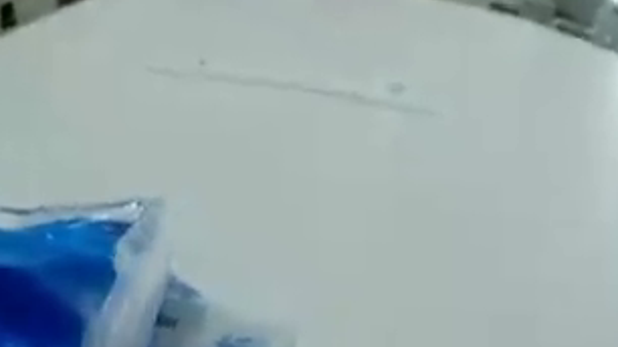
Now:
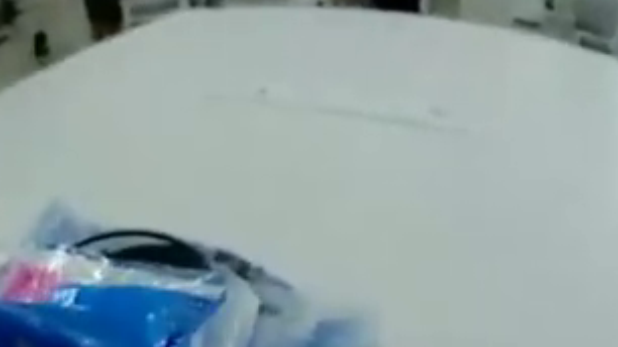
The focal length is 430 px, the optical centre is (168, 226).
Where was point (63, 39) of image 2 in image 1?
[30, 10]
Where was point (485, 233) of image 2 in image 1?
[441, 232]
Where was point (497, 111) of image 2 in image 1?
[465, 93]
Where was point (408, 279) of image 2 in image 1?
[340, 288]
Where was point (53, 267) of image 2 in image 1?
moved
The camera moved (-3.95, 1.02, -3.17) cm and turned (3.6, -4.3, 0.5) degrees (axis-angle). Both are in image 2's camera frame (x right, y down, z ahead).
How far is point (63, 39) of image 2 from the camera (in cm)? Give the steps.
Match in image 1: (30, 10)
Lens distortion: too large to triangulate
Depth by eye ≈ 472.6 cm
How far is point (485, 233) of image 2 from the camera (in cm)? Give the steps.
Match in image 1: (441, 232)
Lens distortion: too large to triangulate
Depth by eye ≈ 22.3 cm
